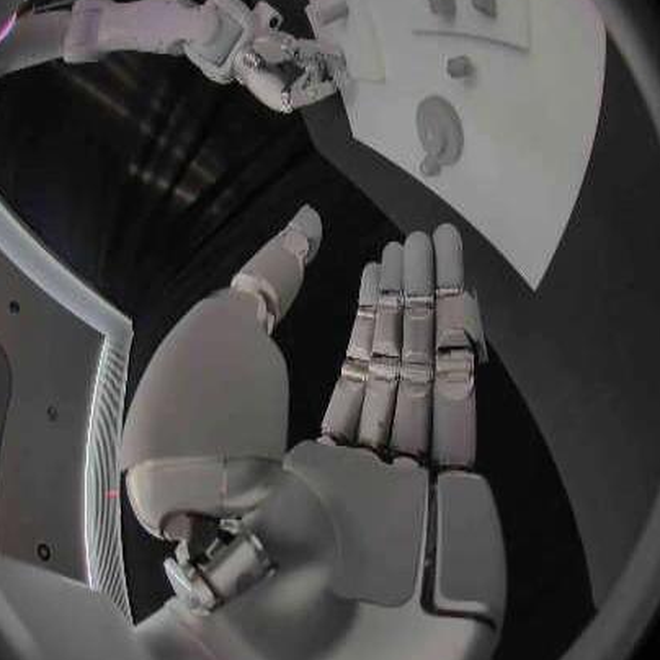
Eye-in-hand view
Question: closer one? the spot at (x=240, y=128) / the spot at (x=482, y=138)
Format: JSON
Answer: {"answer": "spot at (x=482, y=138)"}

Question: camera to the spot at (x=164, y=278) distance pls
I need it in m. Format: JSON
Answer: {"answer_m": 0.939}

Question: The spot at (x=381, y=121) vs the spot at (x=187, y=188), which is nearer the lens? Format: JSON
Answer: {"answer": "spot at (x=381, y=121)"}

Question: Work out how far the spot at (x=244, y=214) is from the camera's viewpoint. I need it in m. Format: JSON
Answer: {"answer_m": 0.862}

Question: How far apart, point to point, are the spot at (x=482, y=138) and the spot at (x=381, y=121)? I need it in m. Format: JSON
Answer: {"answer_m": 0.157}

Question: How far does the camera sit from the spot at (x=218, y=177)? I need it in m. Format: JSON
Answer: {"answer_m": 0.718}

